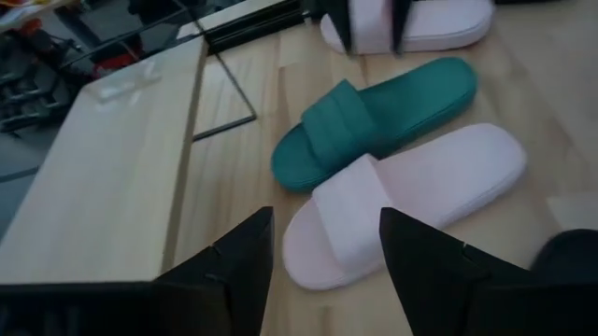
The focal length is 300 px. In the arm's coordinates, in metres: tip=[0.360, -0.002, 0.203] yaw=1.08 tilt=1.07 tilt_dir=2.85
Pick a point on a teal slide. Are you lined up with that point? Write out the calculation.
Teal slide: at (368, 120)
Spot straight below the gripper: (394, 334)
Gap right in the picture: about 0.017 m (as if seen from straight overhead; perspective puts the point's pixel left of the landing spot)
Gap up in the picture: about 0.188 m
Picture right, in the arm's axes = (cos(yaw), sin(yaw)) = (cos(1.08), sin(1.08)) = (0.471, 0.882)
Picture up, in the arm's axes = (-sin(yaw), cos(yaw)) = (-0.882, 0.471)
Move = gap right * picture right + gap up * picture up = 0.017 * (0.471, 0.882) + 0.188 * (-0.882, 0.471) = (-0.158, 0.104) m
Goal = tip + move = (0.360, -0.002) + (-0.158, 0.104) = (0.202, 0.102) m
Distance to move = sqrt((-0.158)^2 + 0.104^2) = 0.189 m
Lined up (within 0.02 m)? 0.189 >= 0.02, so no
